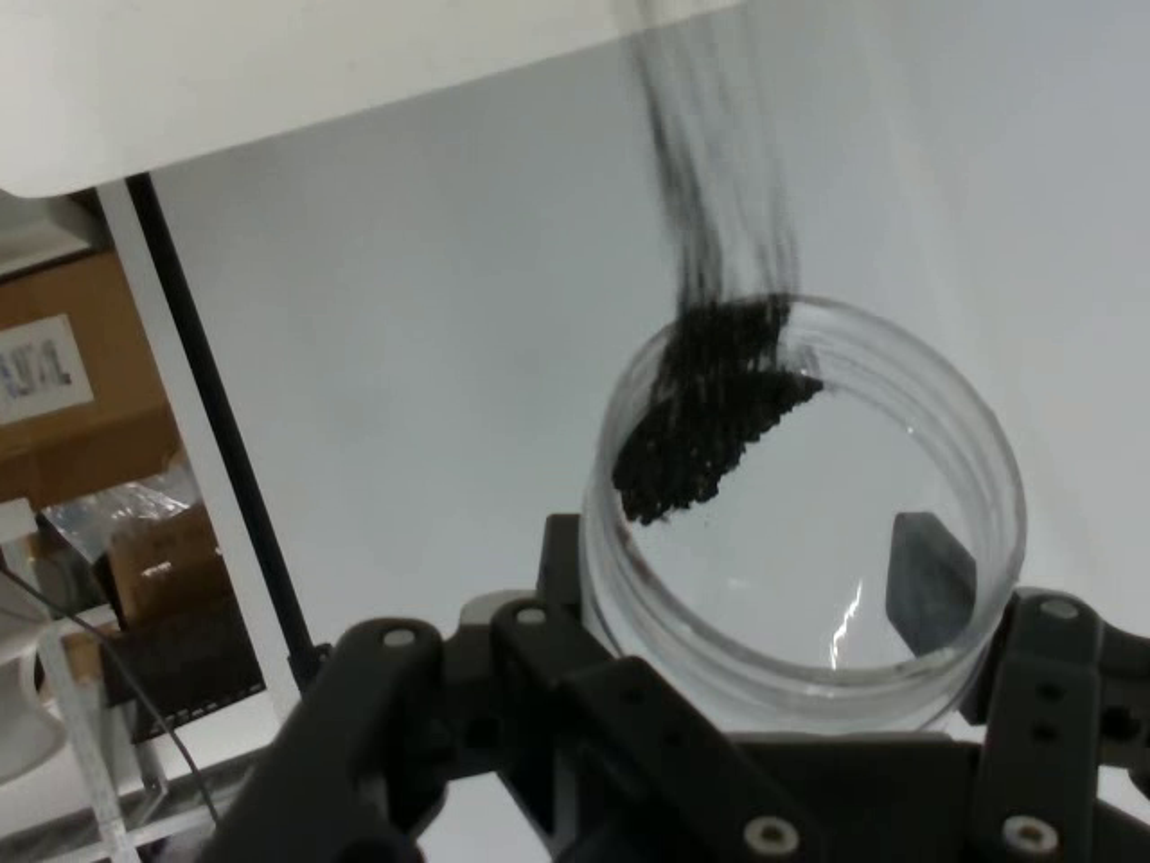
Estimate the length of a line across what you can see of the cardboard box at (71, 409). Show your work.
Real size ≈ 23.3 cm
Edges: (31, 275), (96, 489)
Size in pixels = √((96 − 31)² + (489 − 275)²) = 224 px
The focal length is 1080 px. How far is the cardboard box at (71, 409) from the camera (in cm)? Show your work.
Distance = focal length × real size ÷ size in pixels = 1080 × 23.3 ÷ 224 = 112.3 cm
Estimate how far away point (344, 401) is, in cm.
99.3
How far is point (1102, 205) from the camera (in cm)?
96.6
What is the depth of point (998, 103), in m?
0.97
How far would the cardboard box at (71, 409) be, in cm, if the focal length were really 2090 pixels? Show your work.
Distance = focal length × real size ÷ size in pixels = 2090 × 23.3 ÷ 224 = 217.4 cm
